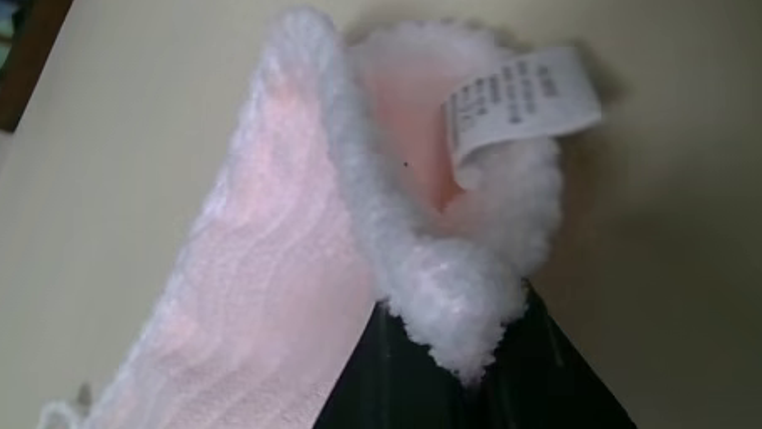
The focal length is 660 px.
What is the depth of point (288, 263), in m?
0.142
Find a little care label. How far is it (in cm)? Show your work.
Pixel: (538, 96)
Edges: (450, 144), (586, 73)
Apparent size = sqrt((586 - 450)^2 + (144 - 73)^2) = 153 px
Actual size: about 2.3 cm
Depth = focal length * actual size / apparent size = 660 * 2.3 / 153 = 9.9 cm
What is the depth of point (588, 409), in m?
0.062
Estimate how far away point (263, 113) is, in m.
0.146
